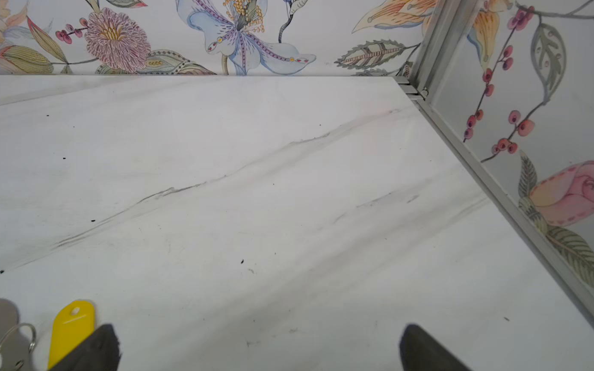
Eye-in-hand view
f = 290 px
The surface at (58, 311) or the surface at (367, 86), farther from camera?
The surface at (367, 86), I'd say.
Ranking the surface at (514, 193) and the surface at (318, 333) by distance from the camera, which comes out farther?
The surface at (514, 193) is further away.
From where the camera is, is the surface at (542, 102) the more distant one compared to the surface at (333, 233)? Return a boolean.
true
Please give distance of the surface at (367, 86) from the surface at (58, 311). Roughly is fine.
Approximately 16 in.
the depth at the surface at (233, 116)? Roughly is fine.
13 in.
